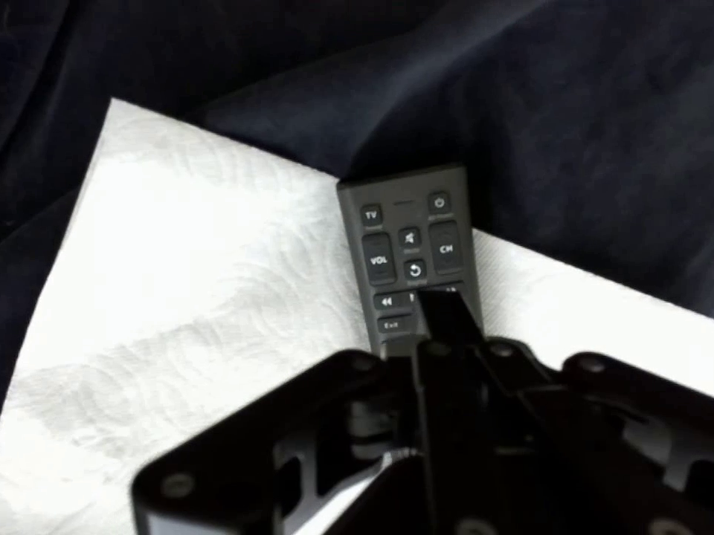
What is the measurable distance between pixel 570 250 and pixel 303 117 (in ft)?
0.397

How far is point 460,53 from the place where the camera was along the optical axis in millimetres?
208

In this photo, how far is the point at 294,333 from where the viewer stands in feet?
0.720

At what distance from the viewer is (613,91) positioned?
0.220 metres

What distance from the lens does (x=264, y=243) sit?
214mm

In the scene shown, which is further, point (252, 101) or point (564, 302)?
point (564, 302)

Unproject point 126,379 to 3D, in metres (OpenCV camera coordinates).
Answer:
(-0.092, 0.045, 0.213)

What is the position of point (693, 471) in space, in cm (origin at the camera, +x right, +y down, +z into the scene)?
(6.2, 3.8, 10.4)

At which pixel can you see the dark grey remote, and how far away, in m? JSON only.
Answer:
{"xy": [410, 253], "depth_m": 0.203}

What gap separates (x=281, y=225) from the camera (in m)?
0.214

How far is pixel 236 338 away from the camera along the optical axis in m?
0.217

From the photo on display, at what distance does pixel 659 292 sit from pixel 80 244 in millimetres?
233

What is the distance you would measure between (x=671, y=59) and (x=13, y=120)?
25.5 cm

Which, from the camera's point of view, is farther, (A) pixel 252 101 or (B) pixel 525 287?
(B) pixel 525 287

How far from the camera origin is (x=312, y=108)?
203mm

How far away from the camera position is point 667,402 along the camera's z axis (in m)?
0.109

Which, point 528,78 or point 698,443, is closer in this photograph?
point 698,443

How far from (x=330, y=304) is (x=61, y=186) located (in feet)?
0.369

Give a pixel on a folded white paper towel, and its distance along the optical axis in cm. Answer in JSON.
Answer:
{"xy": [169, 244], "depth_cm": 20.4}
